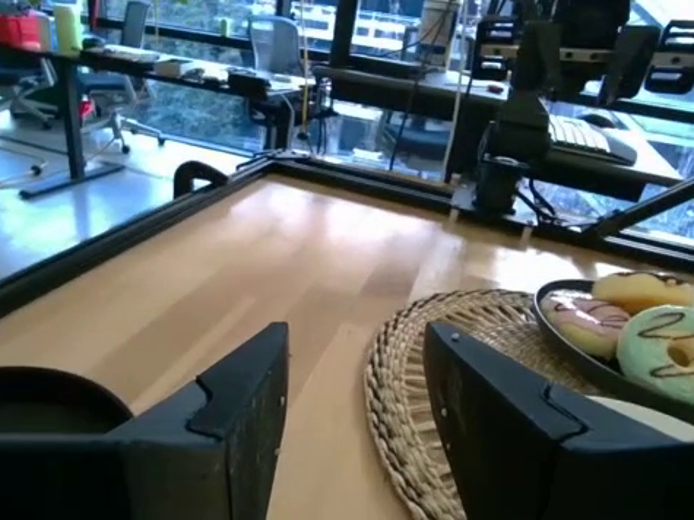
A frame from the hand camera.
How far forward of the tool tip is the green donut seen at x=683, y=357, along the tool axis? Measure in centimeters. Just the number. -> 22.2
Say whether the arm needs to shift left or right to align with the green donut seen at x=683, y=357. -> right
